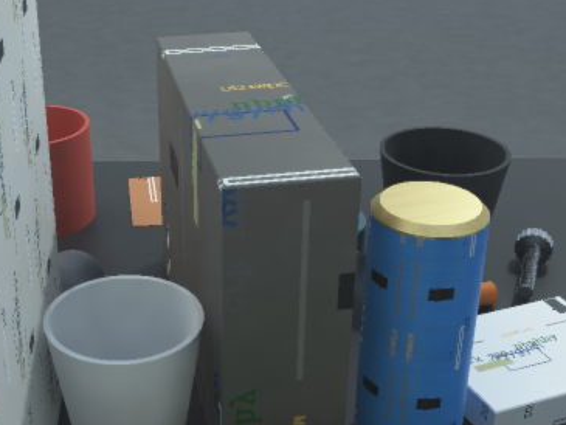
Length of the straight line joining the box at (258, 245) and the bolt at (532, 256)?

about 29.4 cm

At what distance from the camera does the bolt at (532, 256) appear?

about 63.9 cm

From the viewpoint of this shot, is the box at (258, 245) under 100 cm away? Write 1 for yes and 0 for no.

1

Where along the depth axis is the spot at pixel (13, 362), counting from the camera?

about 36.0 cm

